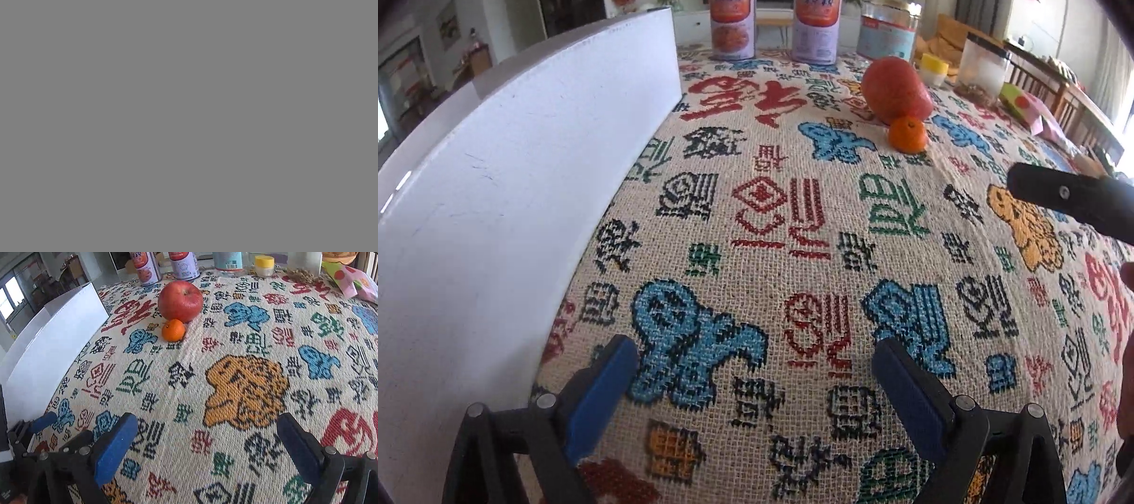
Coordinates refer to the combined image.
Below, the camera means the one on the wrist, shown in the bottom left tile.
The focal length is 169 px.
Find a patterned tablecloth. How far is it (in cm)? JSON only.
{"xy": [245, 347], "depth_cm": 20.9}
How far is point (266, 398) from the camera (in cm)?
16.1
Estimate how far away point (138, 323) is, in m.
0.291
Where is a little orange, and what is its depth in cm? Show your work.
Position in the image: (173, 330)
Endpoints: (161, 330), (186, 330)
Size in the image = 186 - 161 = 25 px
Actual size: about 3.5 cm
Distance from the camera = focal length * actual size / size in the image = 169 * 3.5 / 25 = 23.7 cm
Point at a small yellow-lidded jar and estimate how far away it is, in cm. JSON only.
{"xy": [263, 266], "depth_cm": 32.0}
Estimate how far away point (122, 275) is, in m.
2.565
